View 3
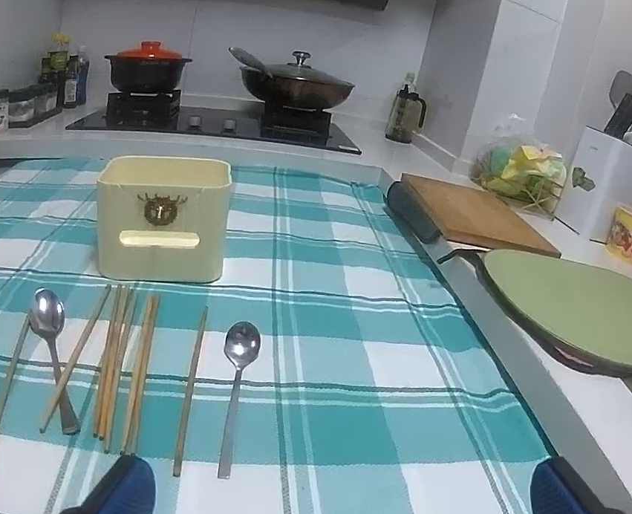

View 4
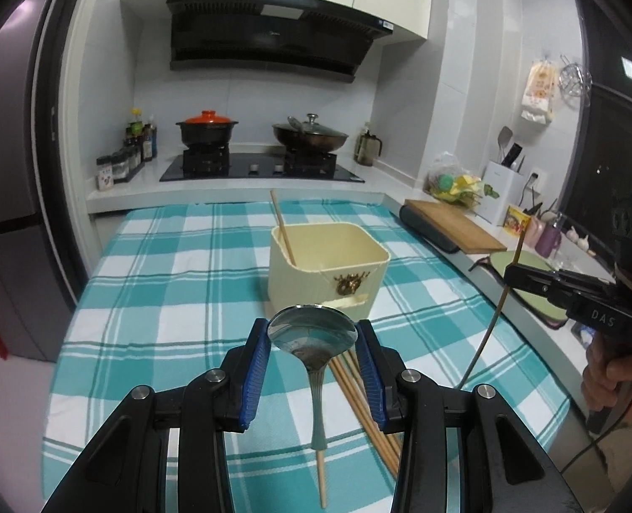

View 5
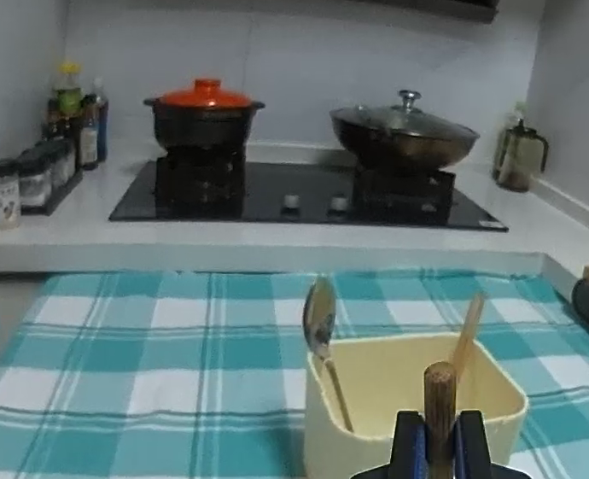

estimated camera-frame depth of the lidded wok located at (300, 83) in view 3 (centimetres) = 111.3
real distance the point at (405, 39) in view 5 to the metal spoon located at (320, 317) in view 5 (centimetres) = 107.9
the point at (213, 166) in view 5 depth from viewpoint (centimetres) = 106.1
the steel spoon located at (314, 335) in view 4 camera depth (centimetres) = 10.4
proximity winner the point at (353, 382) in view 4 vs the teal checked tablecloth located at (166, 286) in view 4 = point at (353, 382) in view 4
